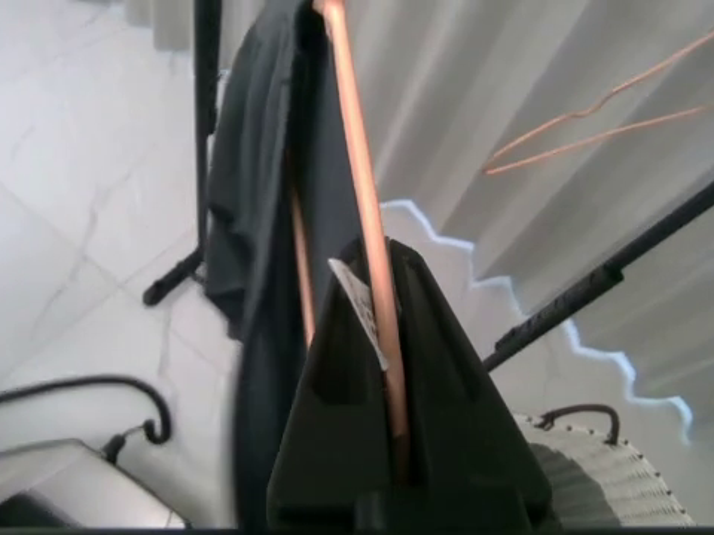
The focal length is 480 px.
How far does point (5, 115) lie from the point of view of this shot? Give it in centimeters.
I'd estimate 136.5 cm.
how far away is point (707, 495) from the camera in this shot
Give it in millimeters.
1367 mm, roughly.
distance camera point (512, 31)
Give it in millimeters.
That's 1071 mm.
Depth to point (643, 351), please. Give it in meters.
It's 1.419 m away.
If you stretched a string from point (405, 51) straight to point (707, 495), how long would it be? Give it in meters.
~1.477 m
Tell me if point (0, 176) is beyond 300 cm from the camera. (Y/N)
N
